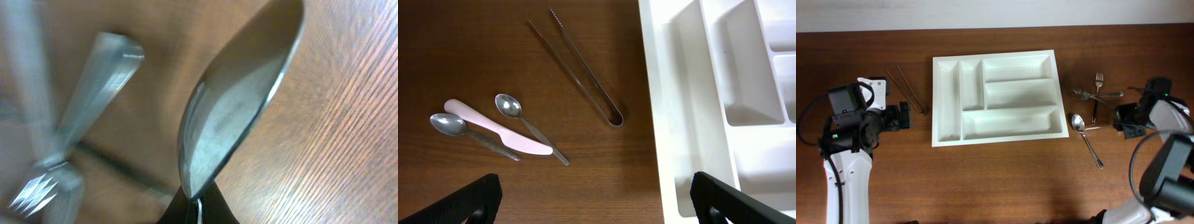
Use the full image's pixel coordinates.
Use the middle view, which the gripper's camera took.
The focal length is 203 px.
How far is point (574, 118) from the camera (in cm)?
29.9
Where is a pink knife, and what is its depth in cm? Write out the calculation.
Pixel: (491, 127)
Edges: (444, 104), (544, 154)
Apparent size = √((544 − 444)² + (154 − 104)²) = 112 px
Real size ≈ 16.6 cm
Distance = focal length × real size / apparent size = 203 × 16.6 / 112 = 30.1 cm
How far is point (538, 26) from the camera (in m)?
0.333
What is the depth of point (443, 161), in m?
0.280
